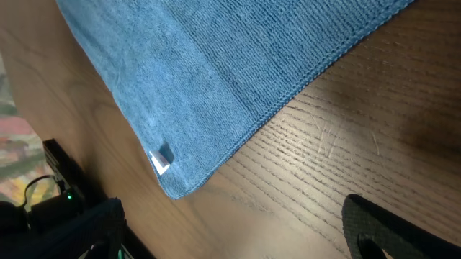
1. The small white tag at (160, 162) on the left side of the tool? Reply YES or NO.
YES
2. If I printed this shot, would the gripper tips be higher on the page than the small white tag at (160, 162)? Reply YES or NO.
NO
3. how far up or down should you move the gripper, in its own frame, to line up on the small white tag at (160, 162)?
5.9 centimetres down
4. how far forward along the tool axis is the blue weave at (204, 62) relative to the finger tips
about 9.7 centimetres
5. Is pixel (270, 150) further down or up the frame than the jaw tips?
up
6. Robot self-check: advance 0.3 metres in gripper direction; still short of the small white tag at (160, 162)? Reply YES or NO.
NO
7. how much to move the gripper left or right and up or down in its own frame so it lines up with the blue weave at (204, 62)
1.8 centimetres to the left, 4.5 centimetres up
